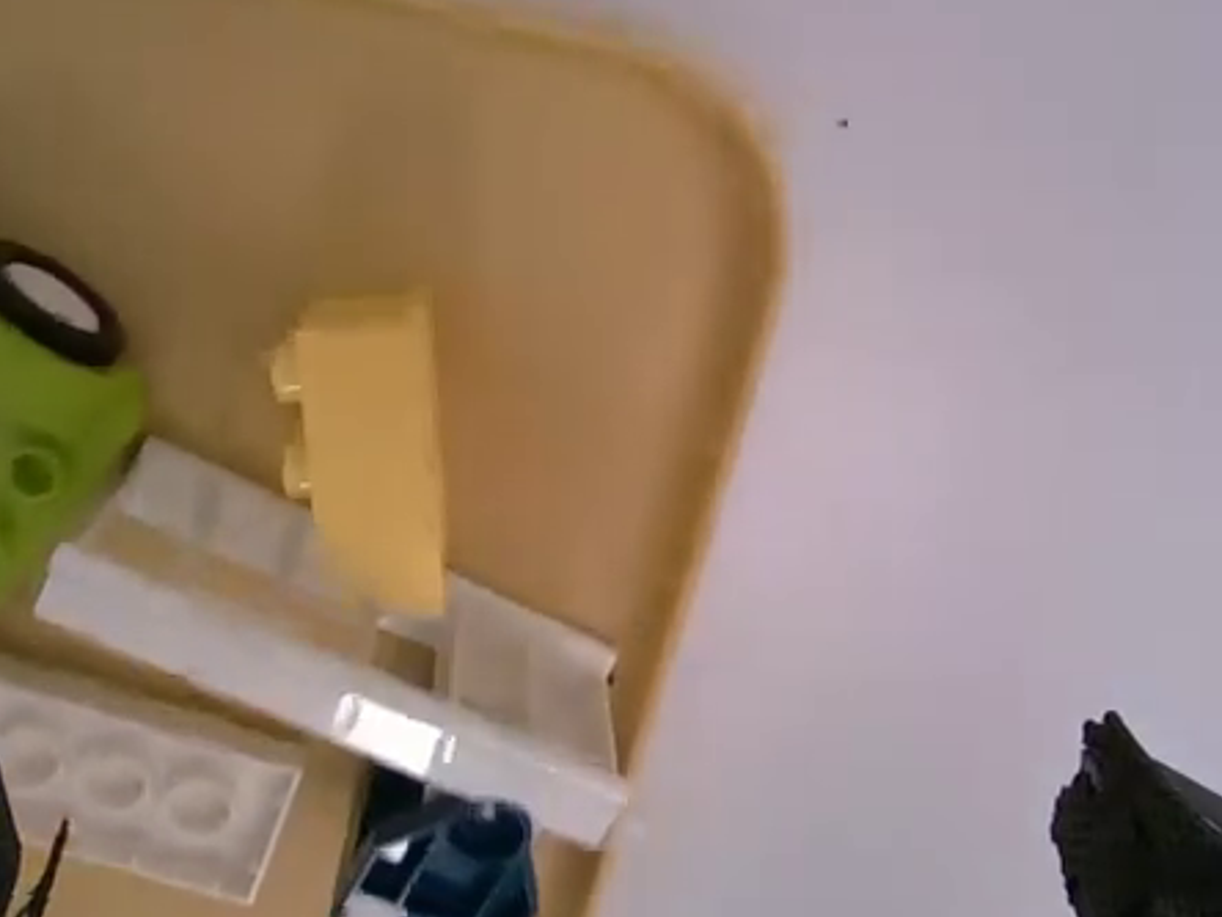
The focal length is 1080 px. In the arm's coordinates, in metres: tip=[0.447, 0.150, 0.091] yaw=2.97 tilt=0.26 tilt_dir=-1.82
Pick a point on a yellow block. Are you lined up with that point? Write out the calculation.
Yellow block: pixel (367, 444)
Where the gripper would land: (509, 489)
Error right in the image: about -0.023 m
Error up in the image: about 0.014 m
Image right, in the arm's axes = (cos(yaw), sin(yaw)) = (cos(2.97), sin(2.97)) = (-0.985, 0.171)
Image up, in the arm's axes = (-sin(yaw), cos(yaw)) = (-0.171, -0.985)
Move = error right * image right + error up * image up = -0.023 * (-0.985, 0.171) + 0.014 * (-0.171, -0.985) = (0.020, -0.018) m
New position = tip + move = (0.447, 0.150) + (0.020, -0.018) = (0.467, 0.132) m
Length of the move = sqrt(0.020^2 + (-0.018)^2) = 0.027 m
Lined up (within 0.02 m)? 0.027 >= 0.02, so no
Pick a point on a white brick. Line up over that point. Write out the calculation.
White brick: pixel (122, 777)
Where the gripper would land: (509, 489)
Error right in the image: about -0.074 m
Error up in the image: about -0.054 m
Image right, in the arm's axes = (cos(yaw), sin(yaw)) = (cos(2.97), sin(2.97)) = (-0.985, 0.171)
Image up, in the arm's axes = (-sin(yaw), cos(yaw)) = (-0.171, -0.985)
Move = error right * image right + error up * image up = -0.074 * (-0.985, 0.171) + (-0.054) * (-0.171, -0.985) = (0.082, 0.041) m
New position = tip + move = (0.447, 0.150) + (0.082, 0.041) = (0.529, 0.191) m
Length of the move = sqrt(0.082^2 + 0.041^2) = 0.092 m
Already lined up (within 0.02 m)? 0.092 >= 0.02, so no
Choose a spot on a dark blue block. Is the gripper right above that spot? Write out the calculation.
Dark blue block: pixel (441, 877)
Where the gripper would land: (509, 489)
Error right in the image: about -0.012 m
Error up in the image: about -0.064 m
Image right, in the arm's axes = (cos(yaw), sin(yaw)) = (cos(2.97), sin(2.97)) = (-0.985, 0.171)
Image up, in the arm's axes = (-sin(yaw), cos(yaw)) = (-0.171, -0.985)
Move = error right * image right + error up * image up = -0.012 * (-0.985, 0.171) + (-0.064) * (-0.171, -0.985) = (0.023, 0.061) m
New position = tip + move = (0.447, 0.150) + (0.023, 0.061) = (0.470, 0.211) m
Length of the move = sqrt(0.023^2 + 0.061^2) = 0.065 m
Lined up (within 0.02 m)? 0.065 >= 0.02, so no
